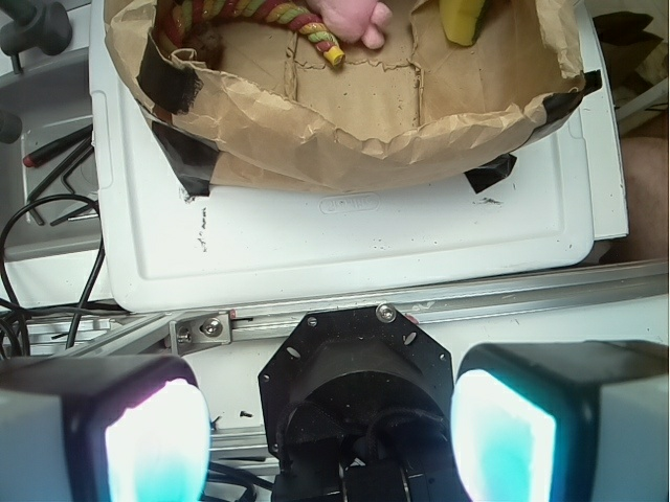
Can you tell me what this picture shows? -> A robot gripper with two glowing fingertips is in front of a white lid, with a taped paper bag holding a few colourful items on top of it and some tools off to the left.
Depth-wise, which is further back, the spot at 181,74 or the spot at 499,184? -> the spot at 499,184
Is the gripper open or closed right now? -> The gripper is open.
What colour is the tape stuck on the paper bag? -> Black
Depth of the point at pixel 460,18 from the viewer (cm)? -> 25.8 cm
